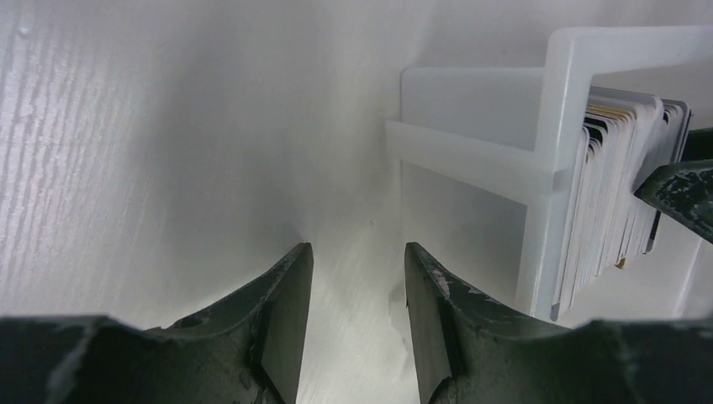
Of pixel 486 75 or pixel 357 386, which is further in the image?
pixel 357 386

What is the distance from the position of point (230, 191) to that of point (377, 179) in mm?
60

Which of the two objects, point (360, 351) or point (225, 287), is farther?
point (360, 351)

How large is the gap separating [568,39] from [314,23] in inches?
3.15

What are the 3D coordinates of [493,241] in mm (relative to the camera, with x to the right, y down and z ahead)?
(40, 12, 111)

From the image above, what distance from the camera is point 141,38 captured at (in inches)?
3.97

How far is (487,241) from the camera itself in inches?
4.50

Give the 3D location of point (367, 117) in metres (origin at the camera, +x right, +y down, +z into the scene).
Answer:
(0.002, -0.034, 0.143)

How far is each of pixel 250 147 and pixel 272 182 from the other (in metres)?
0.015

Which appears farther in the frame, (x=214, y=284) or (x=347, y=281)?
(x=347, y=281)

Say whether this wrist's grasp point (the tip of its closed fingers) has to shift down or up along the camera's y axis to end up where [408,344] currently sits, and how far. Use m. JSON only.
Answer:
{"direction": "down", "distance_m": 0.059}

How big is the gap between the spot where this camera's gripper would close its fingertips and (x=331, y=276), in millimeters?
20

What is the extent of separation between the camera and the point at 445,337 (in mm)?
76

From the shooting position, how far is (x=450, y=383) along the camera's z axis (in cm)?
7.3

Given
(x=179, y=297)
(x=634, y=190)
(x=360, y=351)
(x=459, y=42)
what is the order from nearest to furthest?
(x=634, y=190) → (x=179, y=297) → (x=459, y=42) → (x=360, y=351)

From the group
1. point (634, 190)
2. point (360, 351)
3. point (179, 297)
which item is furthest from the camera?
point (360, 351)

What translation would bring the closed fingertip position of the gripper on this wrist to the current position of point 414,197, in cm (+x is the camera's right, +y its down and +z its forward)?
(2.4, -2.1, 0.5)

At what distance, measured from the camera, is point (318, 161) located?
13.9cm

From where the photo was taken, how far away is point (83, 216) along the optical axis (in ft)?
0.351

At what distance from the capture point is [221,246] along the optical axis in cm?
13.0

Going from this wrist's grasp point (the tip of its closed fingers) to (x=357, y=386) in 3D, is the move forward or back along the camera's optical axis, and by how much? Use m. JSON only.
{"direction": "forward", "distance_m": 0.041}

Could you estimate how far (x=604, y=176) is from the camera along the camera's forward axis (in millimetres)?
96

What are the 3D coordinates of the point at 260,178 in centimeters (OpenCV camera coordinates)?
(-3.6, -0.9, 13.0)

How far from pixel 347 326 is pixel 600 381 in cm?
14.9

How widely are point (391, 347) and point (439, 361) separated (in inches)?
4.69

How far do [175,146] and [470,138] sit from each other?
9.1cm

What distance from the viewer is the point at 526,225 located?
0.095 m
